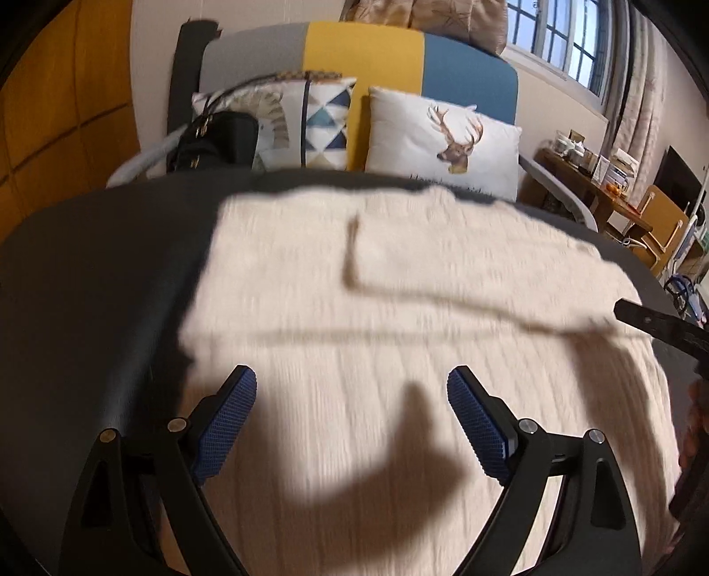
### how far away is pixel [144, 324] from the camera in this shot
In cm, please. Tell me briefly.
15.9 centimeters.

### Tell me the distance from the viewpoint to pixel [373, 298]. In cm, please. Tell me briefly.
That's 15.8 centimeters.

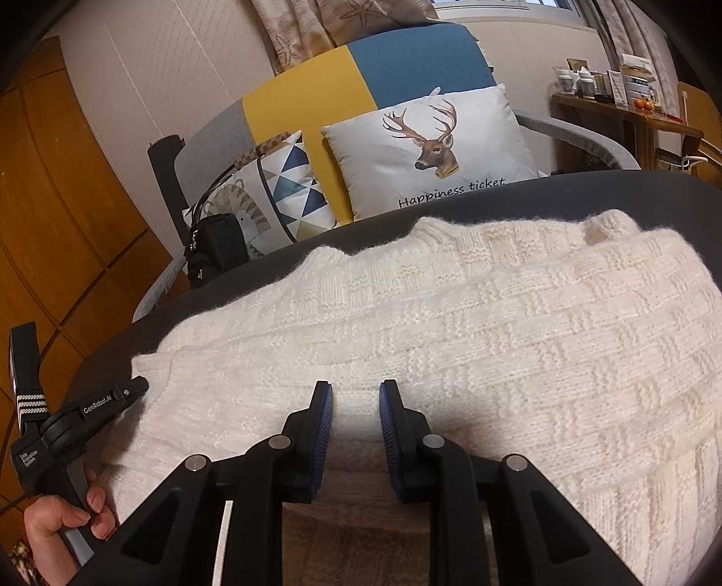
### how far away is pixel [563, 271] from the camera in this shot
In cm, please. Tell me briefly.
11.3 centimeters.

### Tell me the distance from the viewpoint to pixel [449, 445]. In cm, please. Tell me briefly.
That's 7.2 centimeters.

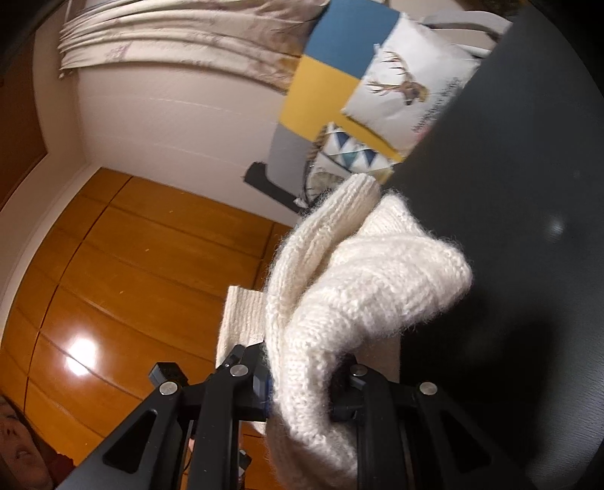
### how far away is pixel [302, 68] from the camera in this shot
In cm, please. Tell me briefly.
74.4 centimeters.

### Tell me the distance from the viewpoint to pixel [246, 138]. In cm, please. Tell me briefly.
That's 129.5 centimeters.

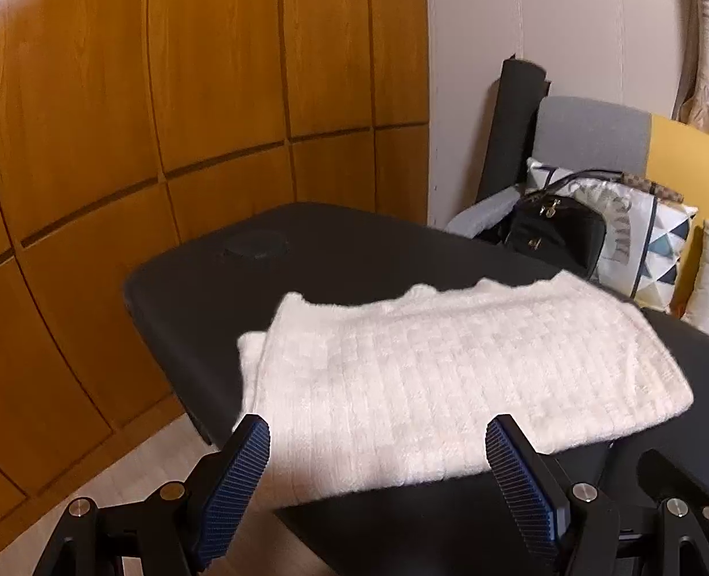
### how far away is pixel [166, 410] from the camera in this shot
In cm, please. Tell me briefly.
86.3 centimeters.

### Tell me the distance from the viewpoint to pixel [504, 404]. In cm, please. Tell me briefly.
That's 27.4 centimeters.

